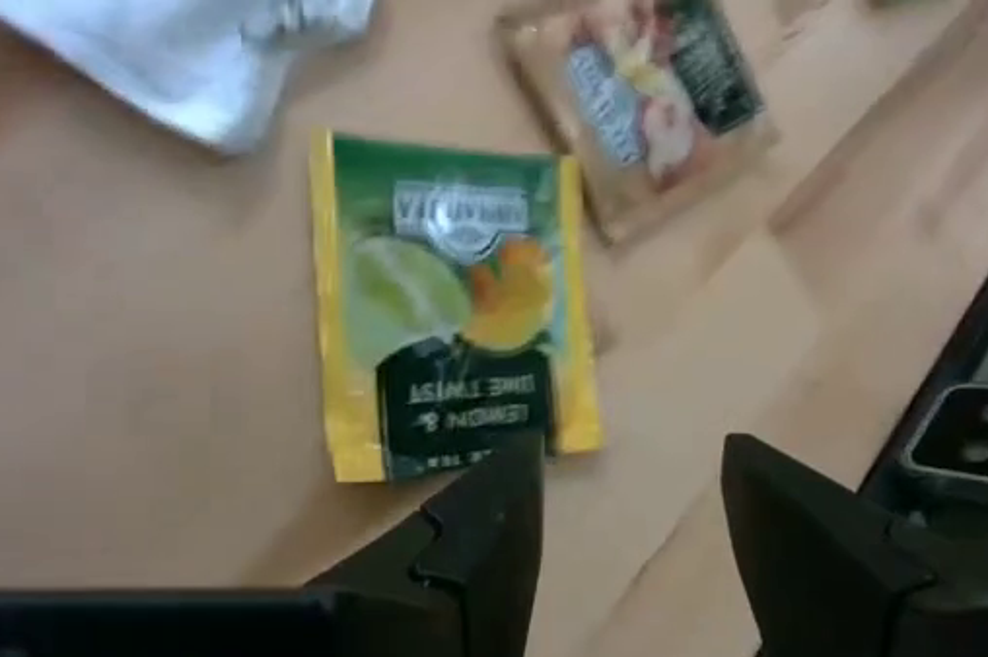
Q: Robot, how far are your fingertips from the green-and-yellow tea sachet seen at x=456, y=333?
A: 5.9cm
